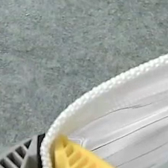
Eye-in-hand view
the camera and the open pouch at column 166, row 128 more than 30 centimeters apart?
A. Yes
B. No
B

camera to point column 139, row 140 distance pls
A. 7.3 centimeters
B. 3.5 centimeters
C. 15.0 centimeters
C

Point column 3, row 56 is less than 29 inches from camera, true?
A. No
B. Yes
B

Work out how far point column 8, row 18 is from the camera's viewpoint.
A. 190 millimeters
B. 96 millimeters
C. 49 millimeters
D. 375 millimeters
D

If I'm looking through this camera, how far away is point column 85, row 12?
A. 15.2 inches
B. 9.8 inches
A

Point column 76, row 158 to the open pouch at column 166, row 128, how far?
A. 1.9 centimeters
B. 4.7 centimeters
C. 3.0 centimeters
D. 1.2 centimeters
B

